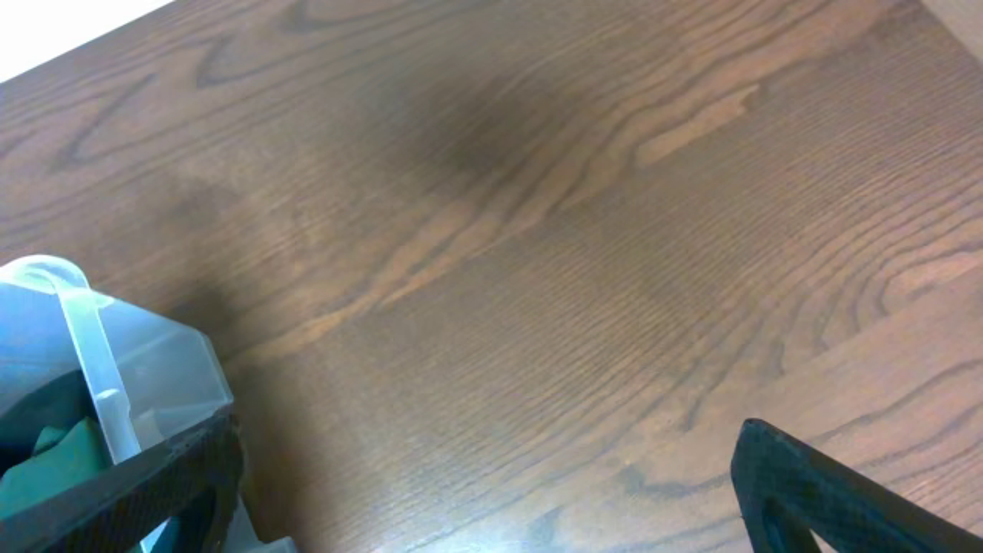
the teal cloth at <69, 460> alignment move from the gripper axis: left by 18.2 cm, then down by 9.1 cm
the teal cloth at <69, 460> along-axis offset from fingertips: 8.8 cm
